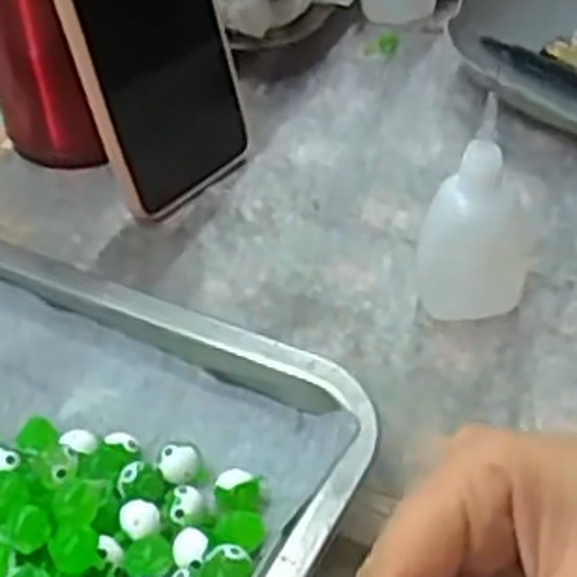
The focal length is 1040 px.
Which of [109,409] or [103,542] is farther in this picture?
[109,409]

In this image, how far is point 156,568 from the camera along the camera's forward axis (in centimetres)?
34.2

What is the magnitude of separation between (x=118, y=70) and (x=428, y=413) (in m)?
0.274

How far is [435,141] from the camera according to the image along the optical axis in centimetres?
51.5

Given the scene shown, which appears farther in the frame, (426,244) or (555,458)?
(426,244)

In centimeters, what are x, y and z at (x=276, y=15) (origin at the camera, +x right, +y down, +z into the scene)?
(-0.7, -14.8, 56.2)

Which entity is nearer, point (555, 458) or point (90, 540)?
point (555, 458)

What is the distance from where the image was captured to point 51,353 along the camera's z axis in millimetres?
425

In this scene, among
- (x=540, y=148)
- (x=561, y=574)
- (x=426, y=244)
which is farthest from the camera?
(x=540, y=148)

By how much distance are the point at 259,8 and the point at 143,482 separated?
0.930 ft

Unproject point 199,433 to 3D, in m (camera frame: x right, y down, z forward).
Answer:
(-0.033, 0.054, 0.392)

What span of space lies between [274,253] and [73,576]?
18.0 cm

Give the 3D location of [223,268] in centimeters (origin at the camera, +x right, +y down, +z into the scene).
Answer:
(-2.9, -0.9, 46.5)

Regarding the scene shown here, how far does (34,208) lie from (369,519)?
231 millimetres

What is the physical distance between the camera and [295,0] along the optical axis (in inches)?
21.99

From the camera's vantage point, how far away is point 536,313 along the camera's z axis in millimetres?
434

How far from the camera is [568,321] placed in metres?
0.431

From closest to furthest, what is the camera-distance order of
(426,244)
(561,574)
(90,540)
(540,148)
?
(561,574), (90,540), (426,244), (540,148)

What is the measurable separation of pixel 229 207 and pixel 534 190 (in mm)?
144

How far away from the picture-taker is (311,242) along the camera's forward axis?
1.544 feet

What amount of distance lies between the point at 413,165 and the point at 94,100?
157 millimetres

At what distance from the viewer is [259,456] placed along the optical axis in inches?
15.07

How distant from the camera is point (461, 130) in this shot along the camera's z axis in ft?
1.705
